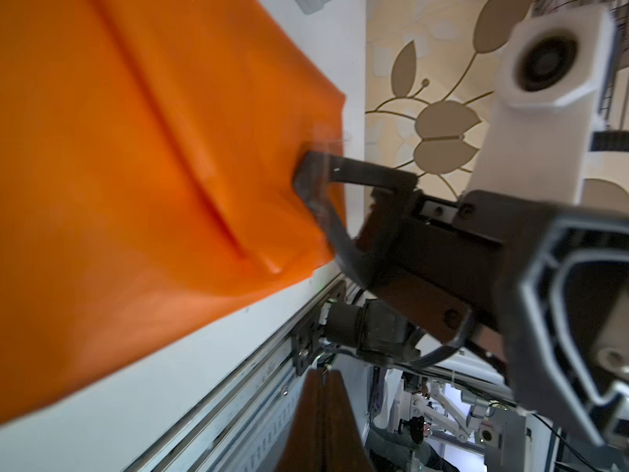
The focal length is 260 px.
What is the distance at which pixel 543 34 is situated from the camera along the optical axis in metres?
0.111

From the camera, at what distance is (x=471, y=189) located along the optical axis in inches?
5.55

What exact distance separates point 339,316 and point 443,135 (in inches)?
17.94

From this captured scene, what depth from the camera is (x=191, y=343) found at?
0.728 feet

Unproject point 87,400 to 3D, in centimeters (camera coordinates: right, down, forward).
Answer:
(-13.4, 9.1, 16.1)

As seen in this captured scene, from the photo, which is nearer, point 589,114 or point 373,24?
point 589,114

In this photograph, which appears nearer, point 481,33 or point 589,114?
point 589,114

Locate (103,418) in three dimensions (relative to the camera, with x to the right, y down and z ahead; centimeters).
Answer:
(-13.1, 10.6, 16.9)

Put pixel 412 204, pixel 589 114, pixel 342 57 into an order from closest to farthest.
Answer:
pixel 589 114 → pixel 412 204 → pixel 342 57

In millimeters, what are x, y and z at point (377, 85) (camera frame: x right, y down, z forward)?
(154, -345, 635)

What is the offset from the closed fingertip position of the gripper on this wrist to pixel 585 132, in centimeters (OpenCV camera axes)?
(11.2, -9.2, 1.3)

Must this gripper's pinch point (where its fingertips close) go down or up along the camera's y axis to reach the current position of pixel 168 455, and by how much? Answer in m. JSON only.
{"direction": "down", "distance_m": 0.108}

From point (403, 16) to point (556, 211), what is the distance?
2.331 feet

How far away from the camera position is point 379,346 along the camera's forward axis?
0.371m

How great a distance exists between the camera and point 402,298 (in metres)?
0.138

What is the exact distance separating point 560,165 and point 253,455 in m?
0.368

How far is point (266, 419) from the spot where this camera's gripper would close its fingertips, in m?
0.280

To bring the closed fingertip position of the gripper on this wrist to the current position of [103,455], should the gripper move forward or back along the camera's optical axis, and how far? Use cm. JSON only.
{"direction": "forward", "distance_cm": 7.6}

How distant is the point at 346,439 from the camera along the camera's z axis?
6.3 cm

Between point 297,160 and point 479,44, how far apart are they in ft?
2.134

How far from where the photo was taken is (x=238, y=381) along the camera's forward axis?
0.273 m

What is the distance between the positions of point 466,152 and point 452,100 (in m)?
0.112

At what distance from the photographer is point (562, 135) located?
112 mm

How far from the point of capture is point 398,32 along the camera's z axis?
59.3 cm

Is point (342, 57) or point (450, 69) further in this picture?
point (450, 69)

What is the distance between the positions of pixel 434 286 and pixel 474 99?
1.935 ft

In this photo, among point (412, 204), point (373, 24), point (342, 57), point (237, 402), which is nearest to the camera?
point (412, 204)
